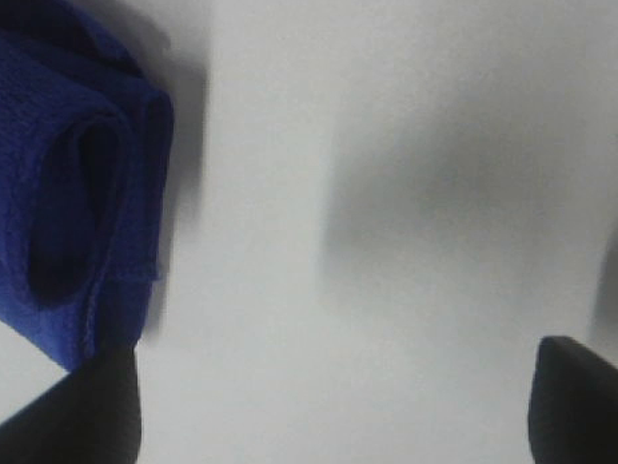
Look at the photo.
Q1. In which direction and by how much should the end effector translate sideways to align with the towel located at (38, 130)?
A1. left: 5.6 centimeters

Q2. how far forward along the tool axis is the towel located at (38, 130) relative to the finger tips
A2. 2.8 centimeters

